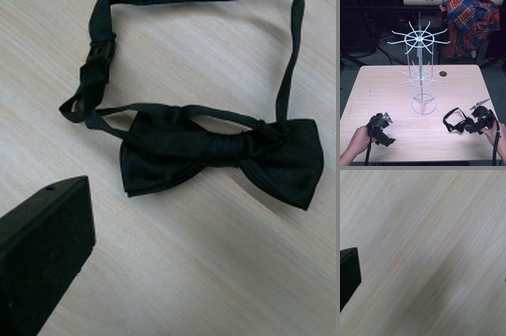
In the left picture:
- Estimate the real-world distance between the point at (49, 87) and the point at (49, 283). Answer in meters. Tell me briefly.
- The point at (49, 87) and the point at (49, 283) sit about 0.131 m from each other.
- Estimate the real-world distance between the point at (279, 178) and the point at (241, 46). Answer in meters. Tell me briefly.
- The point at (279, 178) and the point at (241, 46) sit about 0.077 m from each other.
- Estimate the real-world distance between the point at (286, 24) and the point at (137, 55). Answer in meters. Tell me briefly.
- The point at (286, 24) and the point at (137, 55) sit about 0.084 m from each other.
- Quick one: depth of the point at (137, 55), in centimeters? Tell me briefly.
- From the viewpoint of this photo, the point at (137, 55) is 17.2 cm away.
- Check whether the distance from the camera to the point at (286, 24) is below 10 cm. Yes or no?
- no
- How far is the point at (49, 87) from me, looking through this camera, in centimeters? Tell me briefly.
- Relative to the camera, the point at (49, 87) sits at a depth of 17.7 cm.
